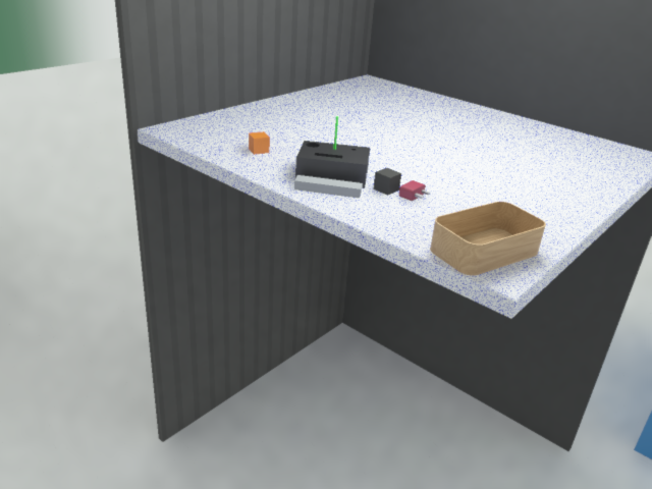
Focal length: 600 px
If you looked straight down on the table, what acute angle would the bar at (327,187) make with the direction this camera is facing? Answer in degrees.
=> 82
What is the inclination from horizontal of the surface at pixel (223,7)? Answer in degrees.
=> 90
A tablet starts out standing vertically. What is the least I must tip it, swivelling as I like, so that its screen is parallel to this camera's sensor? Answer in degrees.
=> 30
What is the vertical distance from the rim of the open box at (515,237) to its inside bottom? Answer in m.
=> 0.047
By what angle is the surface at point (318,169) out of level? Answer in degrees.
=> 90
